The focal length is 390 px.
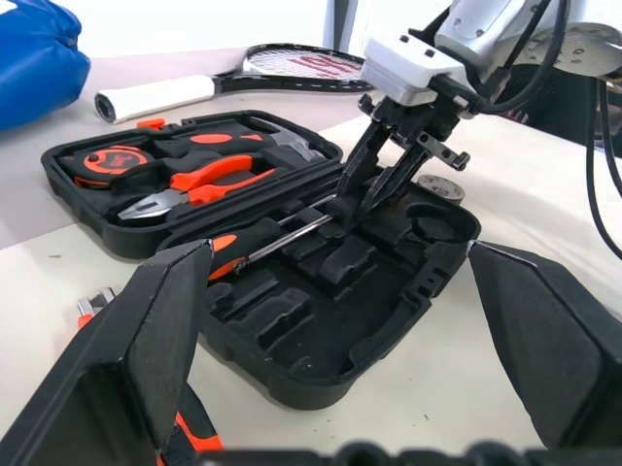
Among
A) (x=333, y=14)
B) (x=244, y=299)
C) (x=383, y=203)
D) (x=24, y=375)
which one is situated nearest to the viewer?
(x=24, y=375)

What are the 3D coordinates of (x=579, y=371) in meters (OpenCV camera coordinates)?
(0.045, 0.023, 0.063)

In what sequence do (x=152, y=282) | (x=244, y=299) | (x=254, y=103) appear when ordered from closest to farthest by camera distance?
(x=152, y=282), (x=244, y=299), (x=254, y=103)

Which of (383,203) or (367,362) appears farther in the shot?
(383,203)

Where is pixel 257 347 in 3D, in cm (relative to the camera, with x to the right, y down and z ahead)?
(-2.5, 5.3, 18.2)

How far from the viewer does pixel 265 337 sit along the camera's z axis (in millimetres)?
194

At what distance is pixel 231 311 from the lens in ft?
0.684

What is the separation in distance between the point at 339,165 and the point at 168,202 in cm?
14.7

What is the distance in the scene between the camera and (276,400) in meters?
0.182

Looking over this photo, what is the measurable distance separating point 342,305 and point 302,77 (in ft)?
1.369

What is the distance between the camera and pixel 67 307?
19.5cm

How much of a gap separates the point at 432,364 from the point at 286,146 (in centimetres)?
23.6

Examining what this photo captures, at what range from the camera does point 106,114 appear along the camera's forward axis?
14.63 inches

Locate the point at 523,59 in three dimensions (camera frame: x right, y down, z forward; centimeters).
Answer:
(14.4, -11.9, 25.7)

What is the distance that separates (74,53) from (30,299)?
23.1cm

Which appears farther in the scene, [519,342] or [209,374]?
[209,374]

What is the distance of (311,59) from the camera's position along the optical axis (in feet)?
2.126

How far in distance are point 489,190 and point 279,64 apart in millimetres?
370

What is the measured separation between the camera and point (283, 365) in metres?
0.186

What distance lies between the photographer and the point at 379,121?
0.869 feet

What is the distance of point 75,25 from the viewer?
12.82 inches

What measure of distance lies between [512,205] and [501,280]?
349 millimetres

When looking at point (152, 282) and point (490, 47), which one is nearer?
point (152, 282)
